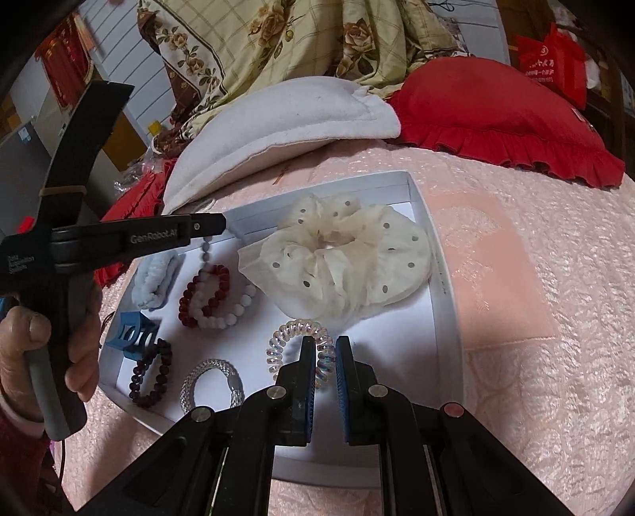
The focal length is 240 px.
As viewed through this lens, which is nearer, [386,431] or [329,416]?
[386,431]

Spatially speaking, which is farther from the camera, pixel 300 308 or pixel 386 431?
pixel 300 308

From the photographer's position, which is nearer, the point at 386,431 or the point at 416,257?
the point at 386,431

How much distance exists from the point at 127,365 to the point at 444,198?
373 millimetres

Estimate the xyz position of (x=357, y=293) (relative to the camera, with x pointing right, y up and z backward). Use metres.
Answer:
(0.021, -0.006, -0.137)

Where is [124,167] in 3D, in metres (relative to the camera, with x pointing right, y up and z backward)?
(-1.173, 0.685, -0.994)

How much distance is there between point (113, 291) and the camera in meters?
0.34

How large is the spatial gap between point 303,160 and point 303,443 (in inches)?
13.49

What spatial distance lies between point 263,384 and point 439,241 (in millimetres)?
139

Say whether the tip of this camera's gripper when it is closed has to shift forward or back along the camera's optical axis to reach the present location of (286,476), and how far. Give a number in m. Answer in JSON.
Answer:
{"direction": "back", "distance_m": 0.043}

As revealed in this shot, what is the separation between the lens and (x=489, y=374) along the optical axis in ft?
0.34

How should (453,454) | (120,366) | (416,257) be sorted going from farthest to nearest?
(120,366) > (416,257) > (453,454)

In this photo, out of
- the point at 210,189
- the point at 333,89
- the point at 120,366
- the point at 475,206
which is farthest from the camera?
the point at 210,189

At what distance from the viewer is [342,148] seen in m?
0.29

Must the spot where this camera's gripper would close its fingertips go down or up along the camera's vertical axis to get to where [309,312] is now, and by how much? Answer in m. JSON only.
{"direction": "up", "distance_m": 0.019}

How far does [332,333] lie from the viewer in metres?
0.15

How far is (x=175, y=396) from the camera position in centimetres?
16.2

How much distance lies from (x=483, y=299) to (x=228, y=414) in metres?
0.15

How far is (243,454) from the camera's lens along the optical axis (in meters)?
0.05

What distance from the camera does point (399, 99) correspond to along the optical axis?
0.954ft

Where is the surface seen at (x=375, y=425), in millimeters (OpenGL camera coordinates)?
(18, -46, -67)

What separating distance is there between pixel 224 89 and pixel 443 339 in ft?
3.20

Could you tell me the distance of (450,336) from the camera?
104mm

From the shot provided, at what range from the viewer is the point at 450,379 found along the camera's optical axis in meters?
0.10

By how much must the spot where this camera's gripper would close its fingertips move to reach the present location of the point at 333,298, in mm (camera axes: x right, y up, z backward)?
(6, 27, -7)

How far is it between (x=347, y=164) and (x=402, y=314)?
7.91 inches

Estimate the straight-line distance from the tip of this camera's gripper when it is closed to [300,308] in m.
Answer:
0.03
